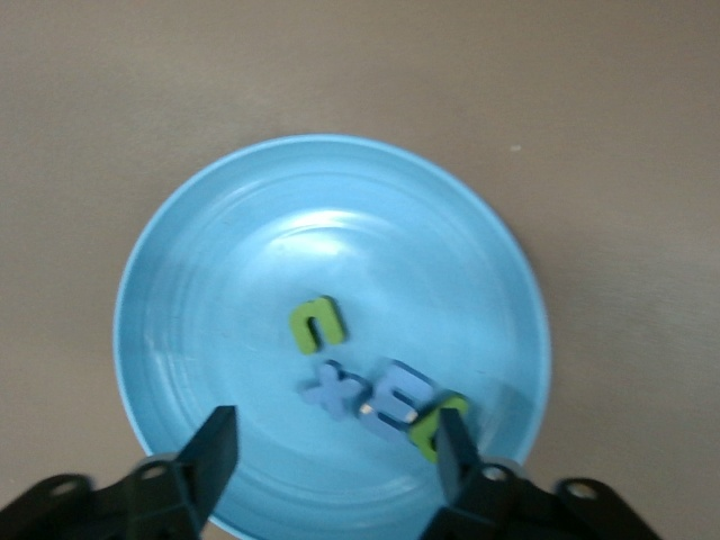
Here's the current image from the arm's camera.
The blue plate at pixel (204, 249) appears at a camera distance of 0.21 m.
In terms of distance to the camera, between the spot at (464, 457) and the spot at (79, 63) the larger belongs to the spot at (79, 63).
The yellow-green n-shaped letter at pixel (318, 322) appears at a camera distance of 0.21 m.
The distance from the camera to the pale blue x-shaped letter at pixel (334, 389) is 0.21 m.
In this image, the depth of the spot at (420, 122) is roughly 0.20 m.
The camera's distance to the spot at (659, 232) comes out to 0.20 m.
